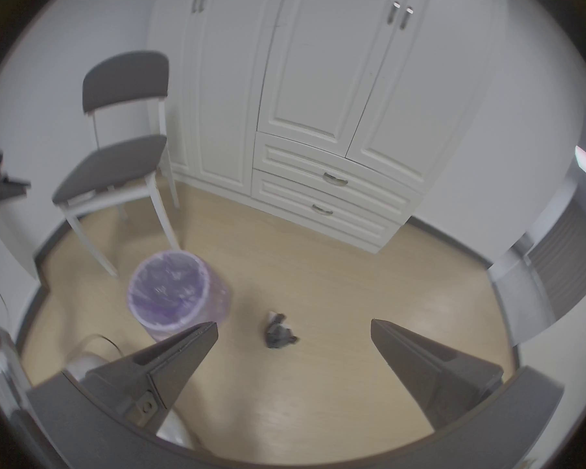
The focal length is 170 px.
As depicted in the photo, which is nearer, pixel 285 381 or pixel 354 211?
pixel 285 381

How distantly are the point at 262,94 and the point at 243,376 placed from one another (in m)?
1.034

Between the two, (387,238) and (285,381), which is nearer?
(285,381)

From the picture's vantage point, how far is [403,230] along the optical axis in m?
1.216

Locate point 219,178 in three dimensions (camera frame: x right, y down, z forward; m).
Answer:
(-0.430, -0.327, 0.910)

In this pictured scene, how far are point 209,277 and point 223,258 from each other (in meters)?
0.330

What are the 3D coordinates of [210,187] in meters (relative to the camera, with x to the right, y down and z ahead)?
(-0.520, -0.300, 0.978)

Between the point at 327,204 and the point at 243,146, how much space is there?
0.497 m

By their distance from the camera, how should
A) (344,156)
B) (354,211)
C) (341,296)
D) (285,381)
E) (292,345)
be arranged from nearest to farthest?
(285,381)
(292,345)
(344,156)
(341,296)
(354,211)

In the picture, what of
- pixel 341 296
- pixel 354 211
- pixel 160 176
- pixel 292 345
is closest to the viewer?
pixel 292 345

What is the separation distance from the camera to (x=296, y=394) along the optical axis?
1.368 ft

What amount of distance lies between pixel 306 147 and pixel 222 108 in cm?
43.2

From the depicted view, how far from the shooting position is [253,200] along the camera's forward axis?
37.57 inches

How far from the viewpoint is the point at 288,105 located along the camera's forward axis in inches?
22.41

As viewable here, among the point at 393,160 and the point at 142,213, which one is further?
the point at 142,213

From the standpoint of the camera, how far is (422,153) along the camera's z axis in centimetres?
52.2

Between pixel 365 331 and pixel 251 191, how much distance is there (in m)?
0.887

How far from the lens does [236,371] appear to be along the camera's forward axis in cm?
43.4

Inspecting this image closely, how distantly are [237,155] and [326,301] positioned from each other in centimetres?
80.8

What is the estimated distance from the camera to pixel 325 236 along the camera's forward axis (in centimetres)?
96.2

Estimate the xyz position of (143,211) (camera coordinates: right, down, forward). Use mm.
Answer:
(-888, -145, 787)

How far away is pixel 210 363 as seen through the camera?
0.430 metres

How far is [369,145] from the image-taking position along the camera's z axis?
585 mm
